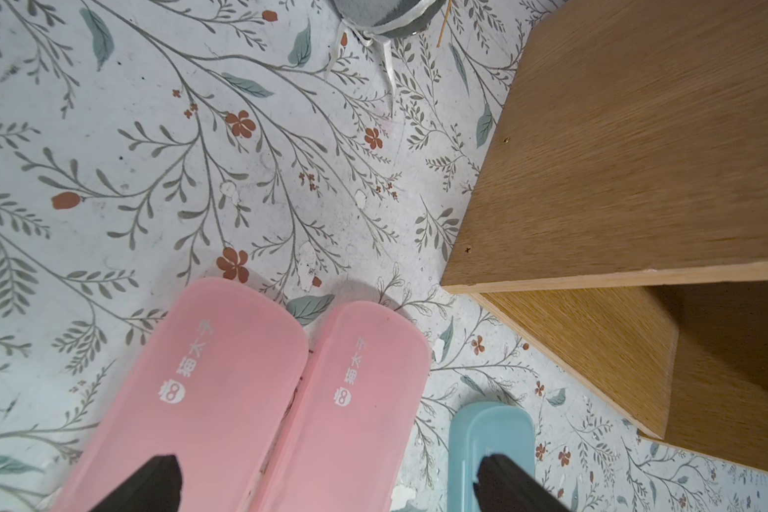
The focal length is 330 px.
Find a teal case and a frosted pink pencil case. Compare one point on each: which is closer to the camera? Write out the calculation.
Teal case: at (490, 428), depth ≈ 24.0 cm
Frosted pink pencil case: at (204, 397), depth ≈ 15.6 cm
Depths: 15.6 < 24.0
Closer to the camera: frosted pink pencil case
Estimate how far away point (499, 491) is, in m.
0.088
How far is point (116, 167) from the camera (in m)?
0.161
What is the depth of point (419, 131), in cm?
24.3
